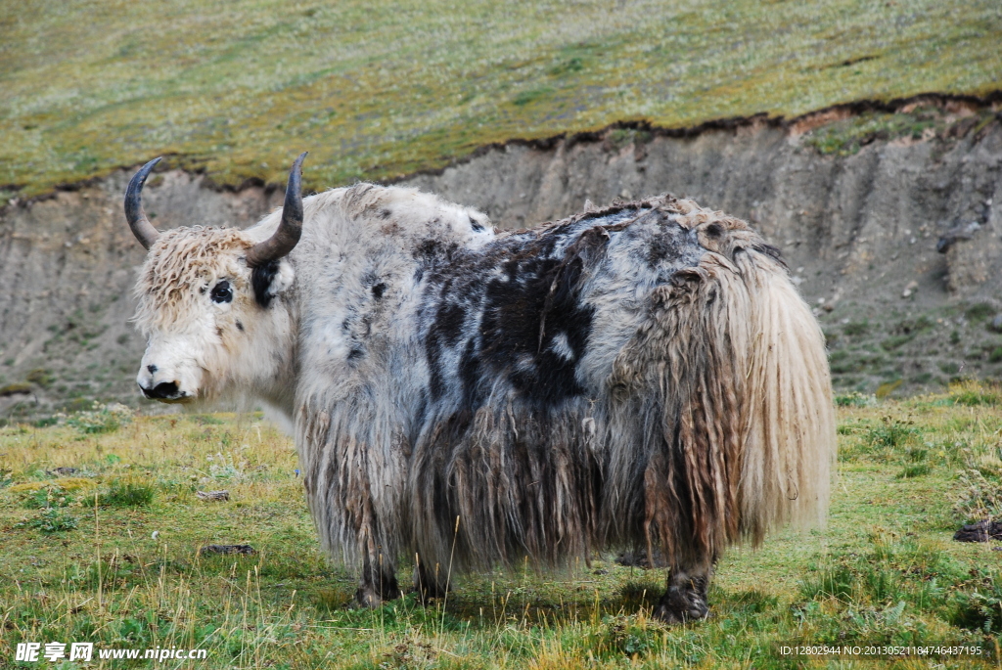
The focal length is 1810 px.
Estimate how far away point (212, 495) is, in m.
15.250
